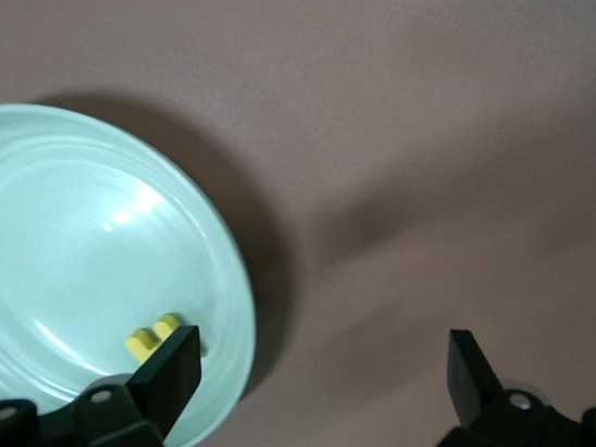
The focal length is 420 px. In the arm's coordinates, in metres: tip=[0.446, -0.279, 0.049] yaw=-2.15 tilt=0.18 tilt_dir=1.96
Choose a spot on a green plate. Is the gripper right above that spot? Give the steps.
Green plate: at (114, 243)
Going straight down, the gripper lands at: (342, 283)
Gap right in the image ≈ -0.120 m
Gap up in the image ≈ 0.022 m
Image right, in the arm's axes = (cos(yaw), sin(yaw)) = (cos(-2.15), sin(-2.15)) = (-0.547, -0.837)
Image up, in the arm's axes = (-sin(yaw), cos(yaw)) = (0.837, -0.547)
Move = gap right × image right + gap up × image up = -0.120 × (-0.547, -0.837) + 0.022 × (0.837, -0.547) = (0.084, 0.088) m
Target = tip + move = (0.446, -0.279) + (0.084, 0.088) = (0.530, -0.191) m
Length of the move = √(0.084² + 0.088²) = 0.122 m
Lined up (within 0.02 m)? 0.122 ≥ 0.02, so no
